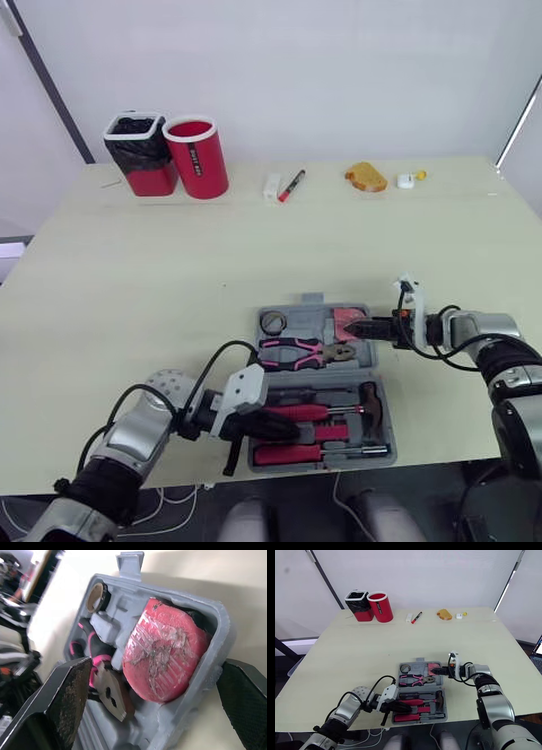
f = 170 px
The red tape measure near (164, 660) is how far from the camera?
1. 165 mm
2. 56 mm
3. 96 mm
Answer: 3
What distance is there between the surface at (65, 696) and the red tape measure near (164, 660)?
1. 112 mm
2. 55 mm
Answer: 2
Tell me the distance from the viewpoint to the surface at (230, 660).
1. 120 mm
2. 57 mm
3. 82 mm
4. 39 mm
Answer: 3
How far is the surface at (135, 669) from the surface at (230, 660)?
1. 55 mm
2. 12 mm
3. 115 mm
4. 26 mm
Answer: 1
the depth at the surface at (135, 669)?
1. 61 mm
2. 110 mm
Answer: 2
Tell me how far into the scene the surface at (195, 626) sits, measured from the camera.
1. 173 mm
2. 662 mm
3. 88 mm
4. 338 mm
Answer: 3
